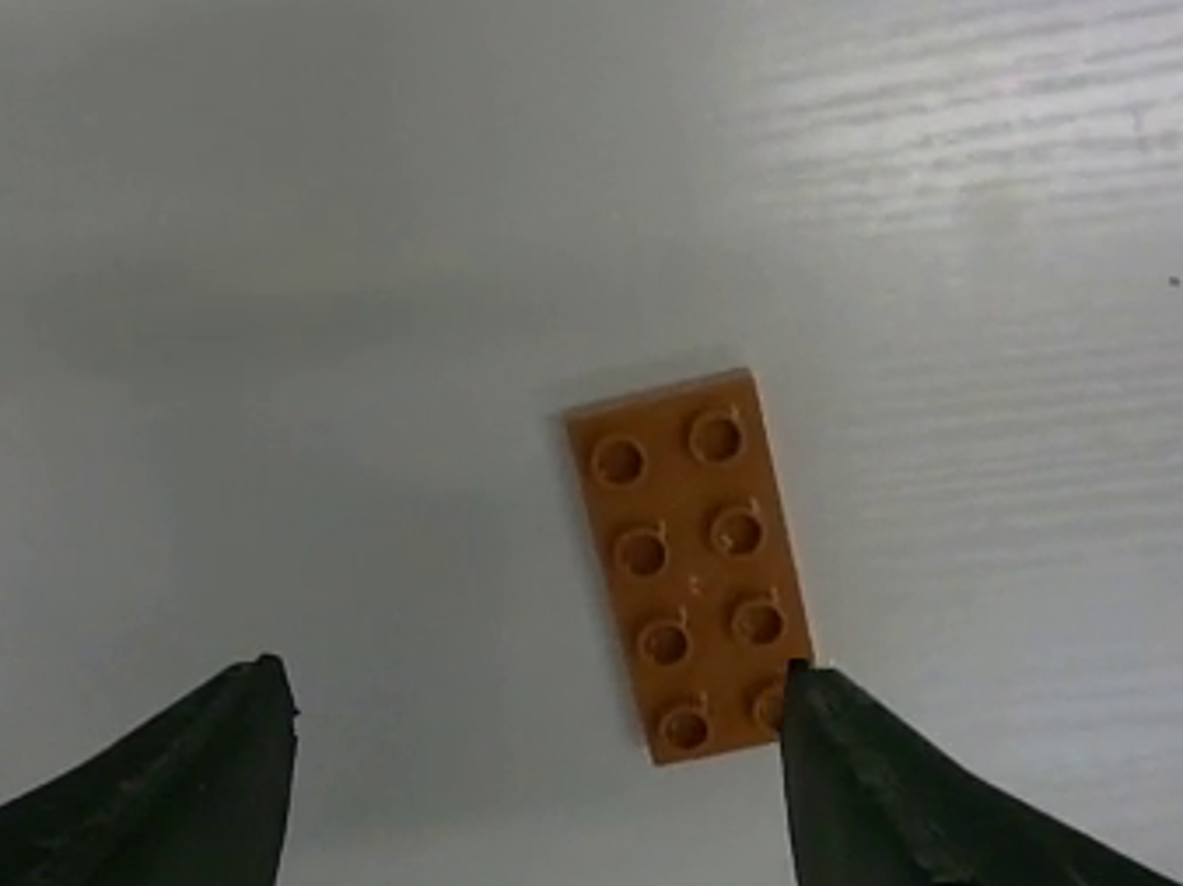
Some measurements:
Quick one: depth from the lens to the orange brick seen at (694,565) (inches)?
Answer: 9
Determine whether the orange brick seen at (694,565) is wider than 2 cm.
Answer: yep
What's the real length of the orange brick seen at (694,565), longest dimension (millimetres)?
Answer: 64
